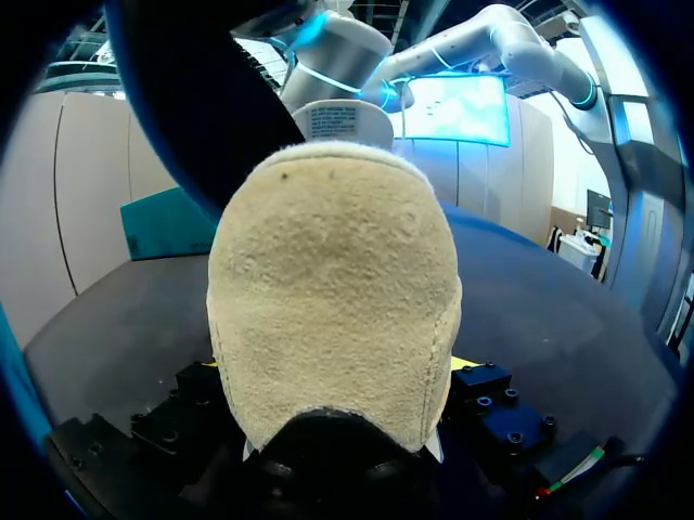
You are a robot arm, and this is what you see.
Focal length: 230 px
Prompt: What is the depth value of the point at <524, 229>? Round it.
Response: Maybe 201 cm.

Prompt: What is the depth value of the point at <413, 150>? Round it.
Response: Maybe 184 cm.

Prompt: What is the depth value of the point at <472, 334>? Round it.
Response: Maybe 16 cm.

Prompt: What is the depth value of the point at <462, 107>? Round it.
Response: Maybe 136 cm.

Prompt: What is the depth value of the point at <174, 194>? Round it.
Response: Maybe 33 cm.

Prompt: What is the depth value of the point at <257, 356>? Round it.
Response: Maybe 5 cm.

